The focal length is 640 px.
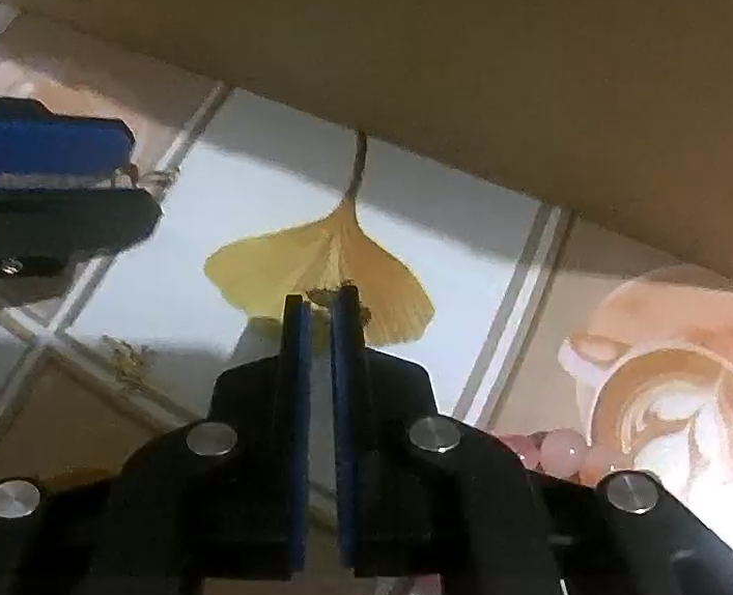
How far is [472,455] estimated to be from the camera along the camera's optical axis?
84 millimetres

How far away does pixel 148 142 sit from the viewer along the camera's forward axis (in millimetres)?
161

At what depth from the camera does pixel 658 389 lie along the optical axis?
0.130 metres

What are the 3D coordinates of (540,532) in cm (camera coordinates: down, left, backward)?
(2.9, -2.1, -7.1)

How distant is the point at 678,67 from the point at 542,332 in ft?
0.214

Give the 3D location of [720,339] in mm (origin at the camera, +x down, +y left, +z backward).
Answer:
(13, -82, -132)

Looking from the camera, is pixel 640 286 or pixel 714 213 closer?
pixel 714 213

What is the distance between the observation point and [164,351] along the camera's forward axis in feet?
0.464

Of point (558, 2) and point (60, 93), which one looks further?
point (60, 93)

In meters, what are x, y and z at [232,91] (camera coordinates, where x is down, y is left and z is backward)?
(-0.056, 0.036, -0.164)

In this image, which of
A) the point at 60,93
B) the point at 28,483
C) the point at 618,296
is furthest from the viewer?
the point at 60,93

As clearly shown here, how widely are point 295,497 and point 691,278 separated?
10.6 cm

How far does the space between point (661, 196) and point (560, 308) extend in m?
0.033

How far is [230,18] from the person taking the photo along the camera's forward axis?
0.133 metres

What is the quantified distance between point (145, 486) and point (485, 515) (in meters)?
0.042

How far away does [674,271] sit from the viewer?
13.9 cm

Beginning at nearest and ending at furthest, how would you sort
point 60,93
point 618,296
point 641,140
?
point 641,140, point 618,296, point 60,93

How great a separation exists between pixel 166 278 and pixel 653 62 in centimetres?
11.5

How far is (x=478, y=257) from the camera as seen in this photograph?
0.144 meters

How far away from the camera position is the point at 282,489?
0.081 meters

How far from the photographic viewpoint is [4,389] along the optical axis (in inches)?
5.49

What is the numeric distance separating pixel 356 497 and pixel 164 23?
12.8cm

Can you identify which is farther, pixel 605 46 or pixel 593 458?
pixel 593 458
